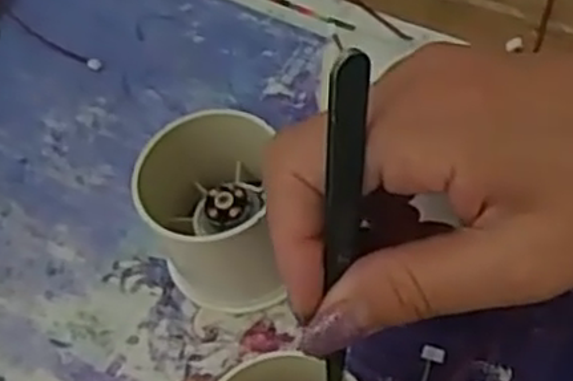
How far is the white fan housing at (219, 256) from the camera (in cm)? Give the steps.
Edges: (208, 110), (208, 309)
Physical size ≈ 6.9 cm
Size in pixels = 309 - 110 = 199 px
Focal length ≈ 890 px
Distance = focal length * physical size / size in pixels = 890 * 6.9 / 199 = 30.9 cm
